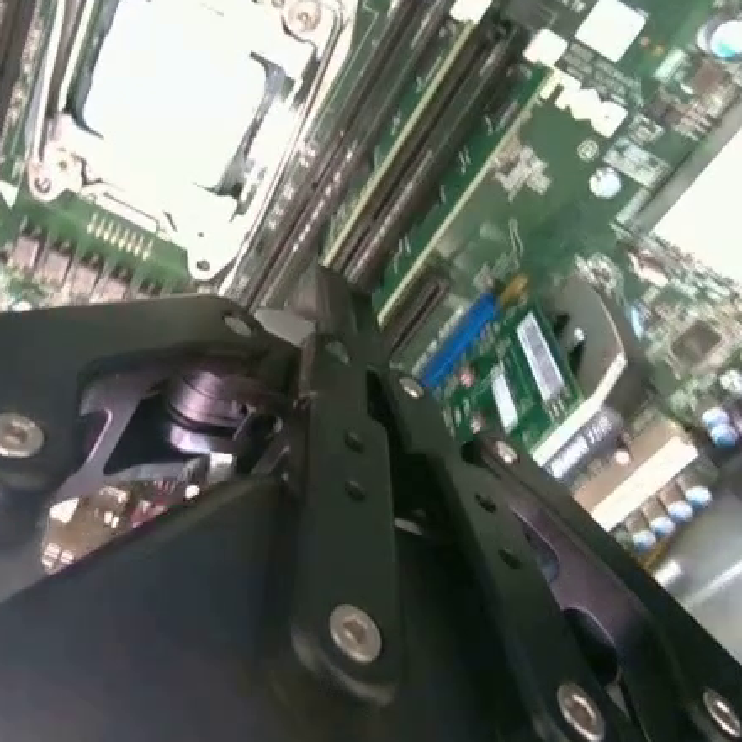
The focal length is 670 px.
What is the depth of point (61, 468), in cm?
7.3
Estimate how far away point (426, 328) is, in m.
0.225
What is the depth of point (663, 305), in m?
0.211
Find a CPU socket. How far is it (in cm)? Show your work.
Pixel: (207, 53)
Opposite edges: (78, 20), (302, 132)
Size in the image = sqrt((302 - 78)^2 + (132 - 20)^2) = 250 px
True size ≈ 6.8 cm
Distance from the camera = focal length * true size / size in the image = 670 * 6.8 / 250 = 18.2 cm
